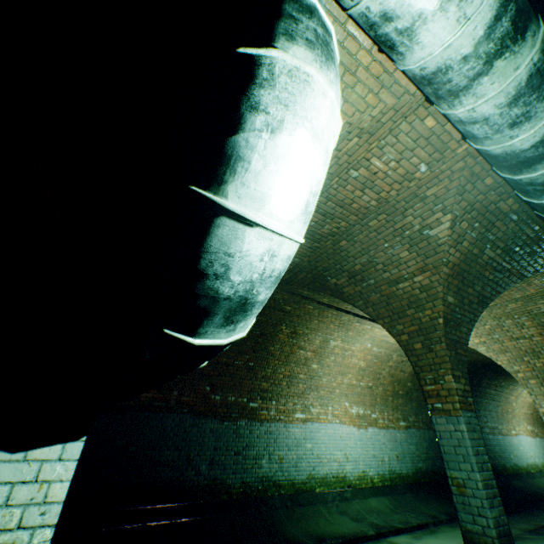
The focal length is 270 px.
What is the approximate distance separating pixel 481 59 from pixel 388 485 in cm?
1106

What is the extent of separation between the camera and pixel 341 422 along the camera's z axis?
29.0 feet

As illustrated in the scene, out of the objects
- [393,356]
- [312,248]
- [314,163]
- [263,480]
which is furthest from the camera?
[393,356]

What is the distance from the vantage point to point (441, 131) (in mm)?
2961

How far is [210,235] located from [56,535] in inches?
261

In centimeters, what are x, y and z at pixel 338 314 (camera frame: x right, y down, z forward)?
(175, 113, 715)

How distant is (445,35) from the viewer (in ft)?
4.91

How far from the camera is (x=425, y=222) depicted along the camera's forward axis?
12.8ft

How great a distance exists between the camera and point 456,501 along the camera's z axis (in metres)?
3.67

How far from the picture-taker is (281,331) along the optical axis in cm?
773

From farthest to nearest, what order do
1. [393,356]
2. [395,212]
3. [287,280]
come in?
[393,356] → [287,280] → [395,212]

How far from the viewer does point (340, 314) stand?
23.4 ft

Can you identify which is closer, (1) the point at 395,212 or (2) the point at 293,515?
(1) the point at 395,212

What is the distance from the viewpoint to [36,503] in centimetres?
140

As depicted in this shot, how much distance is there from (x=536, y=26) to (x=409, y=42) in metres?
0.76

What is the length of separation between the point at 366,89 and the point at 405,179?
1.39 metres

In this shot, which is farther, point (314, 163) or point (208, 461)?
point (208, 461)

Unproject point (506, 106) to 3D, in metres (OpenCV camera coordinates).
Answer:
(1.55, -1.09, 1.80)

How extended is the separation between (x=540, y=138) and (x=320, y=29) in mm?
1988

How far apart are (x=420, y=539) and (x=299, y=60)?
30.9 feet

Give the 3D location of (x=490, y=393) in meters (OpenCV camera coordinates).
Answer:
(11.39, 6.30, 14.16)

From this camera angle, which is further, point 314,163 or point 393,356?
point 393,356

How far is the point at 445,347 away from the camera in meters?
4.25
